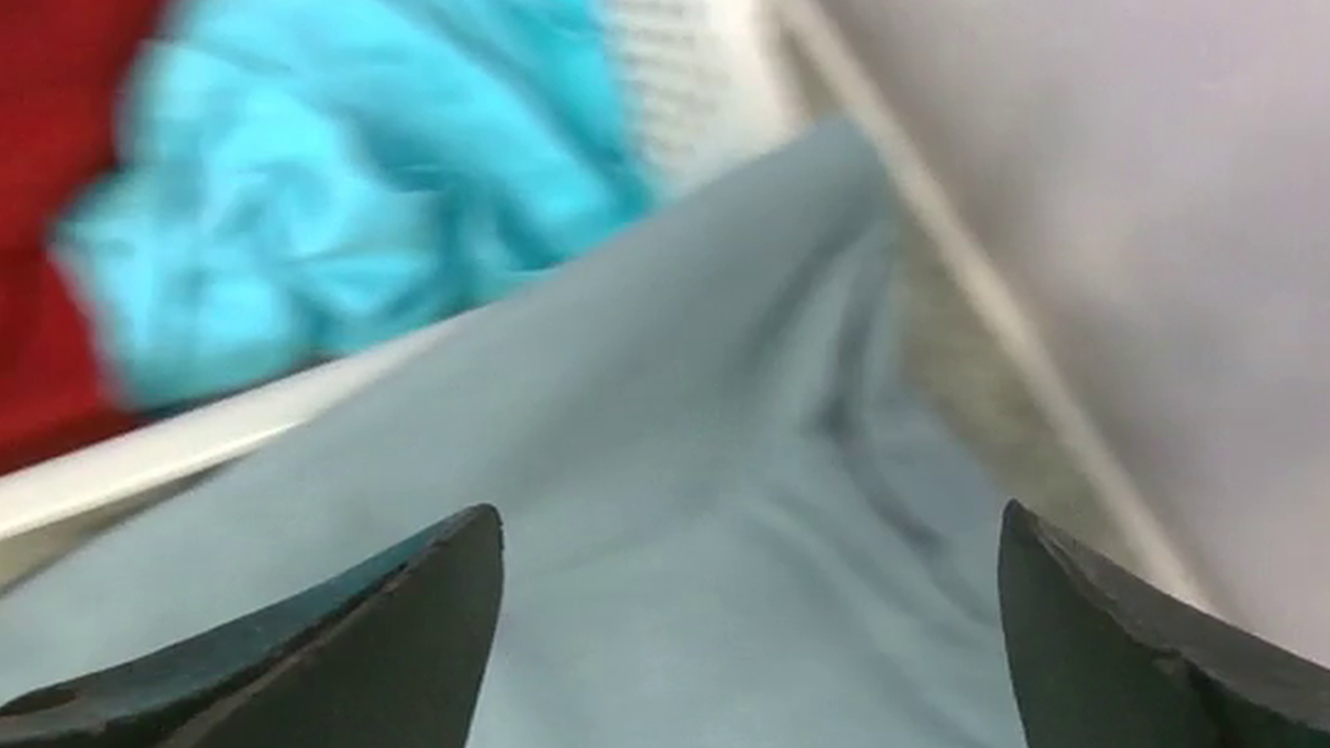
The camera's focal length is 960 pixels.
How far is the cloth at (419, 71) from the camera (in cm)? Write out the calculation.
Real size ≈ 14.8 cm
Edge pixels: (126, 165), (595, 16)
Size in the image = sqrt((595 - 126)^2 + (165 - 16)^2) = 492 px
Depth = focal length * real size / size in the image = 960 * 14.8 / 492 = 28.9 cm
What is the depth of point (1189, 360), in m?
0.31
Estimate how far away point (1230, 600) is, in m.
0.37
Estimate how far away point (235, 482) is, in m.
0.22
